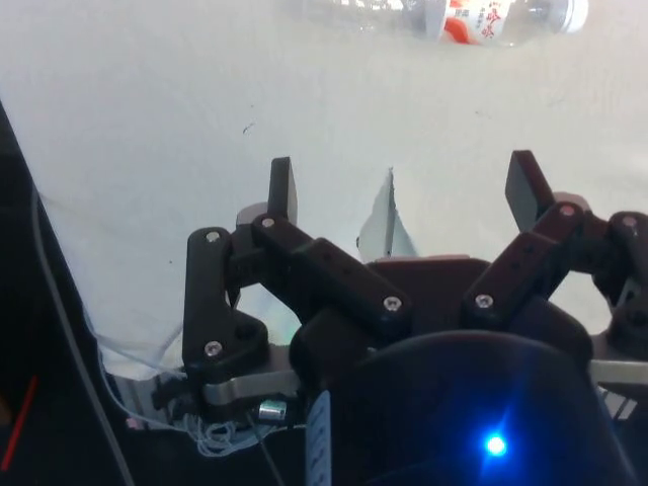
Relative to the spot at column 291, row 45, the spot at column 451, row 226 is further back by 0.15 m.
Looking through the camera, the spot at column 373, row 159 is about 0.64 m away.
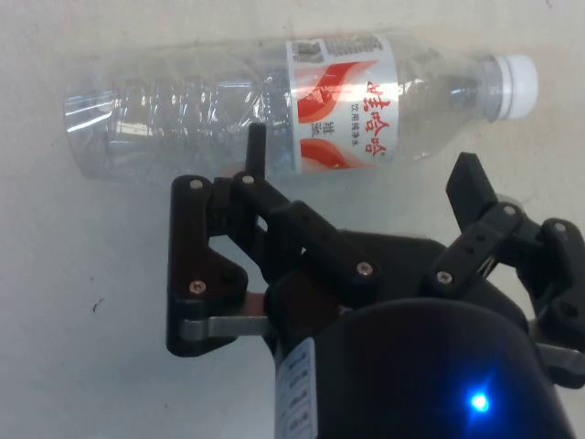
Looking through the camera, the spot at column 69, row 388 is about 0.45 m away.
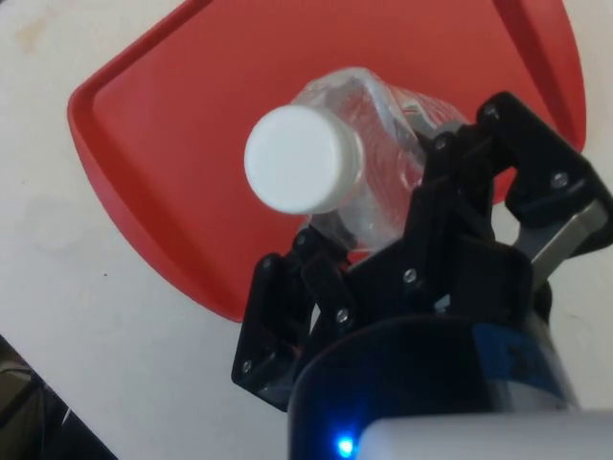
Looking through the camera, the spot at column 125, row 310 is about 0.60 m away.
